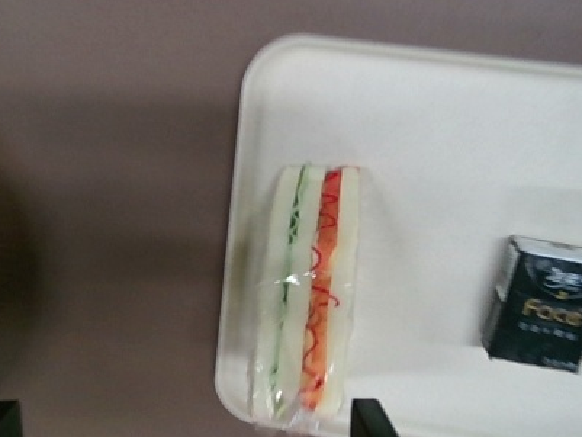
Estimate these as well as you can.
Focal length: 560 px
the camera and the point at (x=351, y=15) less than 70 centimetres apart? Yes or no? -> yes
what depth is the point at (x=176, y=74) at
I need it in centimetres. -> 33.8
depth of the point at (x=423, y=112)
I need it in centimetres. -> 33.2
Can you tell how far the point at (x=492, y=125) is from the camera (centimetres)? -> 33.1
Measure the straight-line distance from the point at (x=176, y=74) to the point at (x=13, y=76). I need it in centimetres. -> 10.8
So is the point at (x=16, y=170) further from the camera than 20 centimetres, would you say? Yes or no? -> yes
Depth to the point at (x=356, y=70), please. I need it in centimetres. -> 32.8
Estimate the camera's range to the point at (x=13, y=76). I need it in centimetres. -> 34.7
